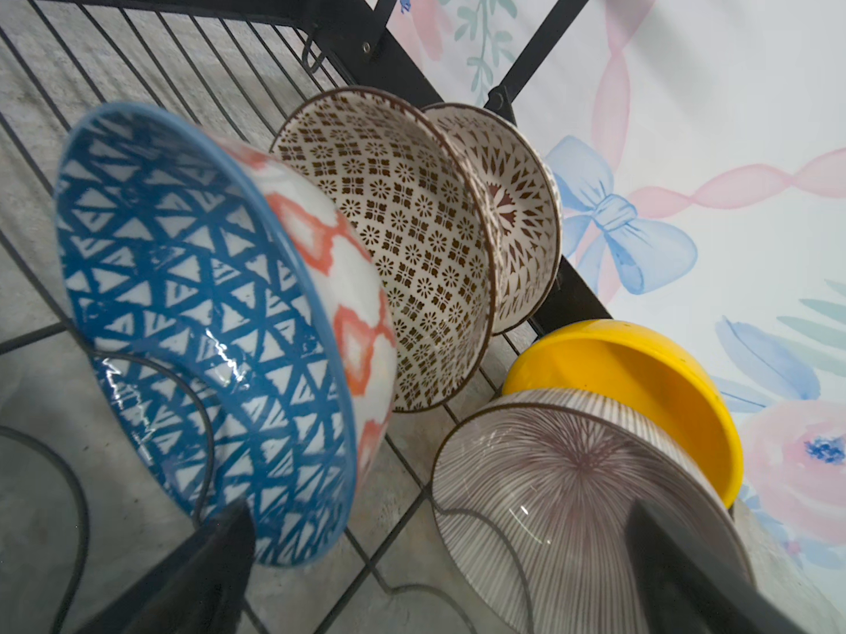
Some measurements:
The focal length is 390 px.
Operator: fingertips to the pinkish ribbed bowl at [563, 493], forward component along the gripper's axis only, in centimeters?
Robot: 6.6 cm
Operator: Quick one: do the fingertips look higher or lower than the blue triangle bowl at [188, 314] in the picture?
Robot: Lower
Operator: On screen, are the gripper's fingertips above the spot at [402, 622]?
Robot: Yes
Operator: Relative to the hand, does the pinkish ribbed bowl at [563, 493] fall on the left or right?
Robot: Right
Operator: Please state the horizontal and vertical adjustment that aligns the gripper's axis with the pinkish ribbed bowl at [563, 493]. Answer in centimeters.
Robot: 6.1 cm to the right, 7.5 cm down
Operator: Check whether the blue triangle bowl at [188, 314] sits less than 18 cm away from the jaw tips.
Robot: Yes
